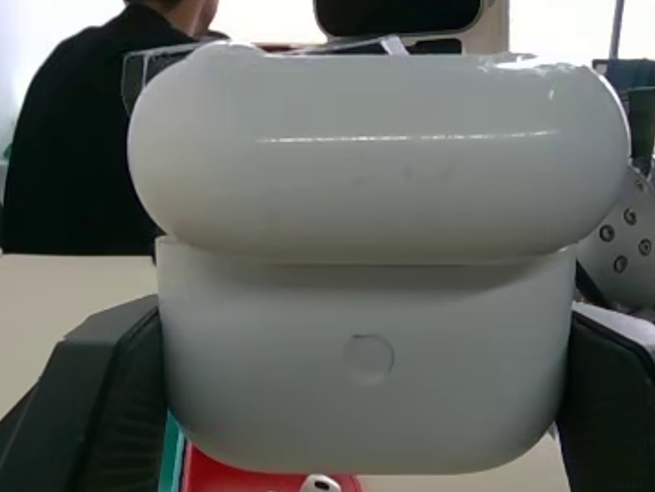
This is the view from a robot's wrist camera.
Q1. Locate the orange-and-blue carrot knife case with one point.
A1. This photo doesn't show any orange-and-blue carrot knife case.

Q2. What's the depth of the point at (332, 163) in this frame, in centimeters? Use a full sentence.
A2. As far as I can tell, the point at (332, 163) is 7.4 centimetres from the camera.

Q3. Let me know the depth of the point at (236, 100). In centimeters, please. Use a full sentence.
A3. The distance from the camera to the point at (236, 100) comes out to 7.6 centimetres.

